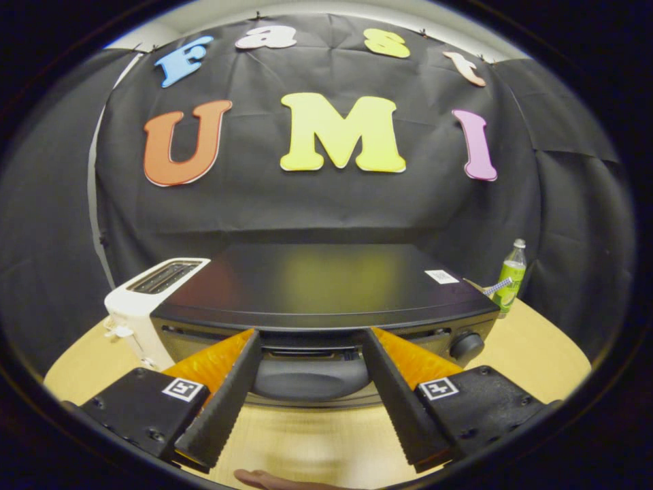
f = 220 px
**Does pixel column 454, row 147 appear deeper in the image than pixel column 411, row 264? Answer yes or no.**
Yes

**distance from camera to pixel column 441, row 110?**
0.557 metres

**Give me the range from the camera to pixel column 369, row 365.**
0.120 metres

